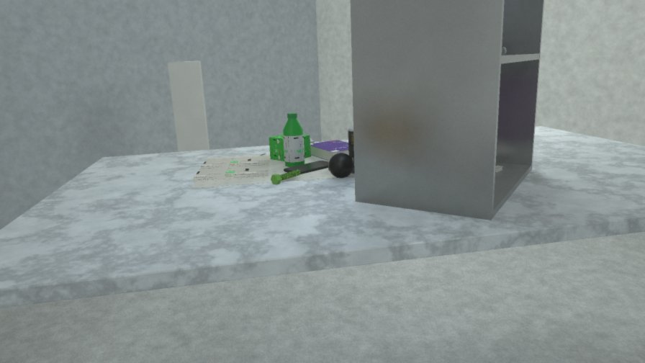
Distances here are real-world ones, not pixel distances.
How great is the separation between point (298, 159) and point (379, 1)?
59.4 centimetres

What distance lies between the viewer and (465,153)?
0.873 metres

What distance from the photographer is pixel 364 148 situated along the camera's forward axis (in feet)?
3.230

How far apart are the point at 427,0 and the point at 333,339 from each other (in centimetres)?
144.5

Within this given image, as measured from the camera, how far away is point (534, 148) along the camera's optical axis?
4.962 ft

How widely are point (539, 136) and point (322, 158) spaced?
33.11 inches

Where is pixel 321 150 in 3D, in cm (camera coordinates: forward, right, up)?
(149.3, -0.3, 10.0)

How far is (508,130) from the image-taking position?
48.93 inches

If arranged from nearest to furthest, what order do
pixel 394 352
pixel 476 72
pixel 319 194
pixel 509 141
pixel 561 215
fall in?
1. pixel 476 72
2. pixel 561 215
3. pixel 319 194
4. pixel 509 141
5. pixel 394 352

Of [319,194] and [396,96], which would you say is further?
[319,194]

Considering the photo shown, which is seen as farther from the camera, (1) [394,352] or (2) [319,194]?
(1) [394,352]

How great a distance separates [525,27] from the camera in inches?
45.87

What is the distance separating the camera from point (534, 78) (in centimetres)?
118.0

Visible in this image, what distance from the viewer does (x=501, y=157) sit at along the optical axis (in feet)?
4.162

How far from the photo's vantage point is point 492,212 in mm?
876

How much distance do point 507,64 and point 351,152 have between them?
46.1 centimetres

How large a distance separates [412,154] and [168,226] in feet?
1.646

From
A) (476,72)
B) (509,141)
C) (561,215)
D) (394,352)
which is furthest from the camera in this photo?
(394,352)

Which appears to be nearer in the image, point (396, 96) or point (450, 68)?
point (450, 68)

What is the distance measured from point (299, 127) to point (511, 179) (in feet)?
1.969

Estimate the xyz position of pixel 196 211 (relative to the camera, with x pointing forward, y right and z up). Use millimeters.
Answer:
(1006, -270, -64)

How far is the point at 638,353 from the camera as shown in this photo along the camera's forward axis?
1736 millimetres

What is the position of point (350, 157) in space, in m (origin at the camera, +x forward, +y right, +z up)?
(1.220, 0.072, 0.063)
